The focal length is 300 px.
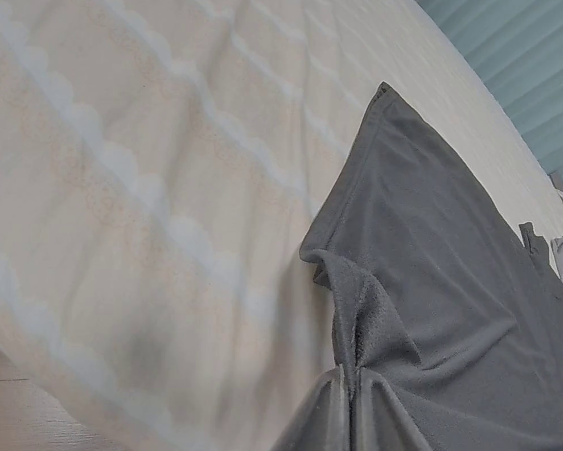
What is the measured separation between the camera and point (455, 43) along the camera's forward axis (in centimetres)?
121.7

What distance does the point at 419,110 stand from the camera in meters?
0.369

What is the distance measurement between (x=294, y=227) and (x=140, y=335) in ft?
0.337

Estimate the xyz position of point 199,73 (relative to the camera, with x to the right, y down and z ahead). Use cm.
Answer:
(-5.9, -10.2, 19.0)

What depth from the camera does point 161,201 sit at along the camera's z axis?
14.5cm

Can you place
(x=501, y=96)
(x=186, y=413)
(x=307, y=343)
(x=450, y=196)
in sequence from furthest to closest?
1. (x=501, y=96)
2. (x=450, y=196)
3. (x=307, y=343)
4. (x=186, y=413)

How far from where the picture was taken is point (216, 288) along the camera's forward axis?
14.4 cm

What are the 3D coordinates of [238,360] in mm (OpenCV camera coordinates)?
(-22, 64, 135)

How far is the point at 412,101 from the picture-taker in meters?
0.369

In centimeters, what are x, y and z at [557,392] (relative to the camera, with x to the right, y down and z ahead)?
(36.8, 24.1, 25.9)

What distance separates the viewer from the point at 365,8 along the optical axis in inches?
18.14

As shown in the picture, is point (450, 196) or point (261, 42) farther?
point (450, 196)

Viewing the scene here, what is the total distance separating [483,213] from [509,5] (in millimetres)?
1478

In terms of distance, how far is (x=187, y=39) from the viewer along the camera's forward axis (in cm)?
19.6

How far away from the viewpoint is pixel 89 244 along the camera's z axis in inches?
4.78

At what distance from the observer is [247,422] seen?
12.6cm

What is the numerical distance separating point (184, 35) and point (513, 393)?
1.413 ft

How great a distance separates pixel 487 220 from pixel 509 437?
260 mm

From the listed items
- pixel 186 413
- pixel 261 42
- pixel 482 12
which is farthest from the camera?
pixel 482 12

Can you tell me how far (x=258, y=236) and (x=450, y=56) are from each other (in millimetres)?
966

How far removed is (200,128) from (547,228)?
837 millimetres

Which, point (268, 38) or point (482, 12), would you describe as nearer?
point (268, 38)

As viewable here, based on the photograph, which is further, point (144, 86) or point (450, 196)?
point (450, 196)
